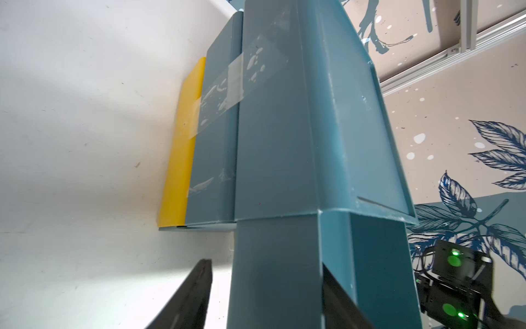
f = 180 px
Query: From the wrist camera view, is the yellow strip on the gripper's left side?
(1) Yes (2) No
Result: (1) Yes
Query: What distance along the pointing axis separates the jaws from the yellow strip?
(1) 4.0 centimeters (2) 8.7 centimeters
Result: (2) 8.7 centimeters
